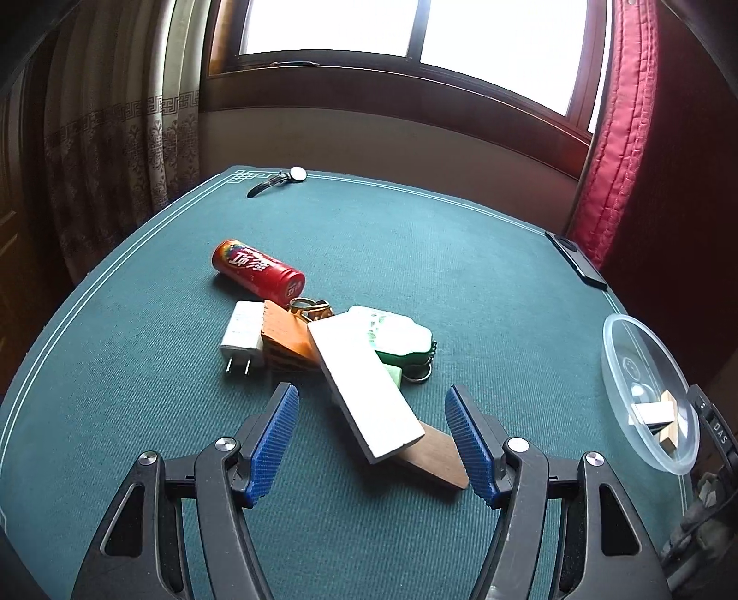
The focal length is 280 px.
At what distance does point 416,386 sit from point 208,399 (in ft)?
0.462

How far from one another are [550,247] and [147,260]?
0.618 metres

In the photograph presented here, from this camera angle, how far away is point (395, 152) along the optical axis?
59.5 cm

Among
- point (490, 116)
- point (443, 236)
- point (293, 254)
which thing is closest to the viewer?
point (293, 254)

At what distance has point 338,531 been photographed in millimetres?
116

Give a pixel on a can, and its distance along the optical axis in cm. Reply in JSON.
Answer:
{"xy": [258, 272], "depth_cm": 21.2}

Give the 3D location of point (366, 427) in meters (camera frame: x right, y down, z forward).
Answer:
(-0.002, 0.056, 0.130)

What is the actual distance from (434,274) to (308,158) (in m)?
0.527

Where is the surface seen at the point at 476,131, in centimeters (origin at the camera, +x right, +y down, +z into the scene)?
(25.1, -42.2, 53.4)

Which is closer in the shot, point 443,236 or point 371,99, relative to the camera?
point 443,236

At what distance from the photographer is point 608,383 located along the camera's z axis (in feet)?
0.647

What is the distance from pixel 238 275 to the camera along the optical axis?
21.9 cm

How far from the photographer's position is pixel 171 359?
170mm

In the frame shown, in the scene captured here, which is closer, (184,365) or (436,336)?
(184,365)

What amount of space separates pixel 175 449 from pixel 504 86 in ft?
3.121

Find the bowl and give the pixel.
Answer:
[618,350]

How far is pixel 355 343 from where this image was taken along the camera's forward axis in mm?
165

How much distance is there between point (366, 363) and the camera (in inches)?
6.17

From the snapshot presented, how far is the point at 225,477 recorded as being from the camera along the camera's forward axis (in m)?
0.060

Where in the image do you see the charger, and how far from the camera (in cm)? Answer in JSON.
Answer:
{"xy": [242, 333], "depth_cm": 17.2}
